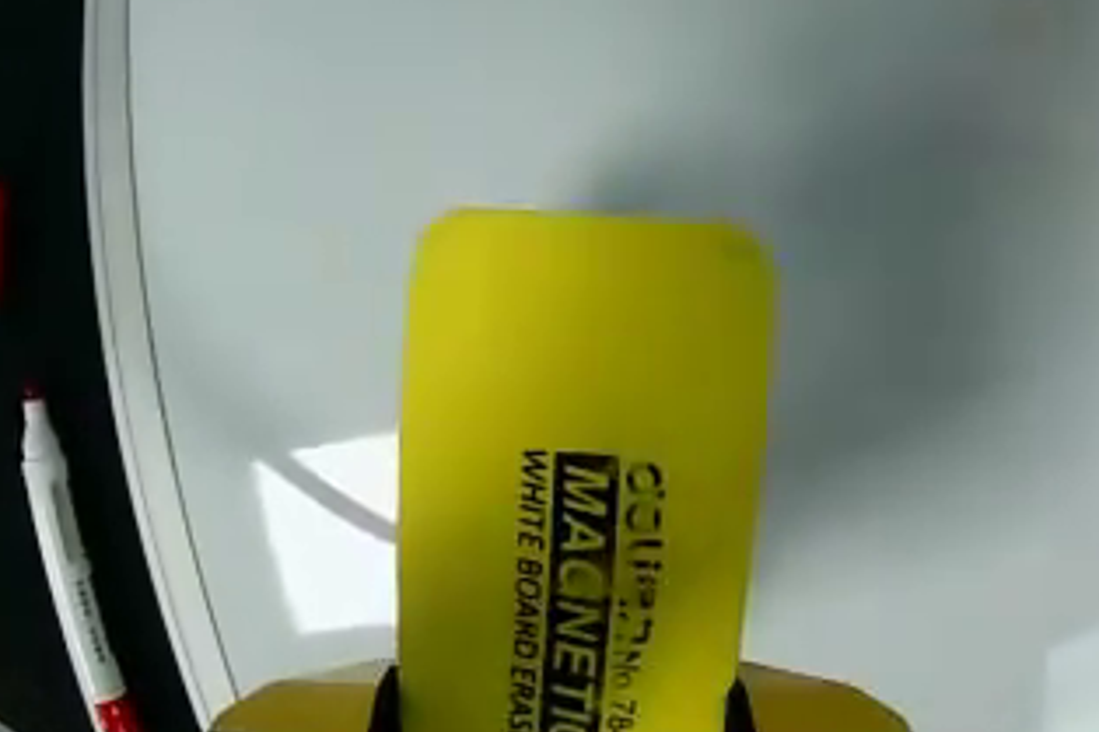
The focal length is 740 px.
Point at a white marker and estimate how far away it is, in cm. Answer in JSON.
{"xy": [110, 705], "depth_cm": 18.3}
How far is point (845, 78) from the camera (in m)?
0.17
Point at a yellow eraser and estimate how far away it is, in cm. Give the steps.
Position in the image: (586, 355)
Edge pixels: (400, 556), (746, 576)
Size in pixels = sqrt((746 - 400)^2 + (576 - 556)^2) = 347 px
Physical size: about 4.3 cm
Depth = focal length * physical size / size in pixels = 740 * 4.3 / 347 = 9.2 cm
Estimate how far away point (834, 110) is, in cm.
17.1
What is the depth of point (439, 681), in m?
0.09
